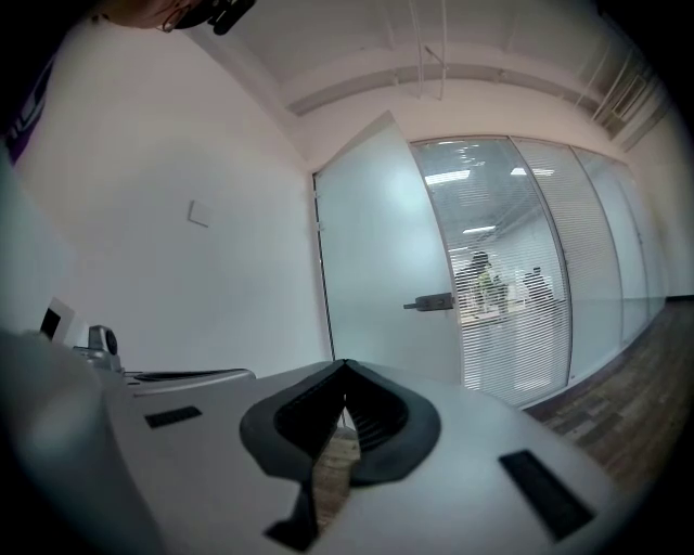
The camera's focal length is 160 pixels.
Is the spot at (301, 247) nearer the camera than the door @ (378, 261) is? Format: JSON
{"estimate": false}
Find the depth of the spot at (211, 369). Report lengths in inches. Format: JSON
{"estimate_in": 16.8}
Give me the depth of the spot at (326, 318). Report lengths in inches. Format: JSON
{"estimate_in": 48.2}
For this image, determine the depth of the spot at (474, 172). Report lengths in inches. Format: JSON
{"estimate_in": 38.2}
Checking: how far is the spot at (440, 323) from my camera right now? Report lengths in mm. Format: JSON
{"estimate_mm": 699}
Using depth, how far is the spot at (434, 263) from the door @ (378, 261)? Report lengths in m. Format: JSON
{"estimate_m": 0.317}
